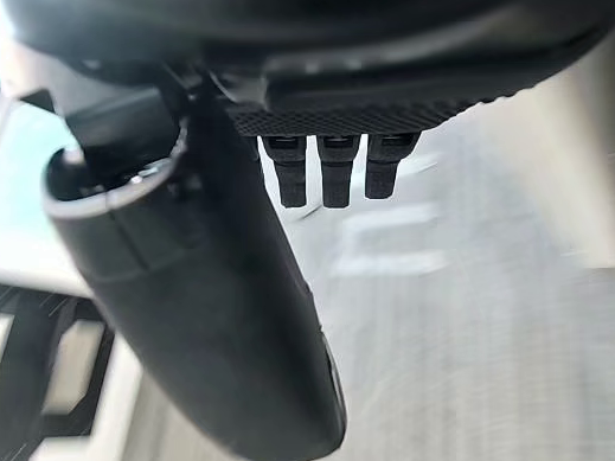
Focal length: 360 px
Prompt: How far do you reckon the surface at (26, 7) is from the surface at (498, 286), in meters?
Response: approximately 0.744m

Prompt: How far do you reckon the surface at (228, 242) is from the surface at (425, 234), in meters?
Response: approximately 0.804m

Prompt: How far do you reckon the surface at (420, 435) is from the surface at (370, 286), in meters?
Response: approximately 0.323m

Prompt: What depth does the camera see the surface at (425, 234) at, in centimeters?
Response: approximately 80.6cm

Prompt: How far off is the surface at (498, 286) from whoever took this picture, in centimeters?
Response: approximately 66.4cm

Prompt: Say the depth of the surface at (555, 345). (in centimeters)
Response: approximately 57.6cm

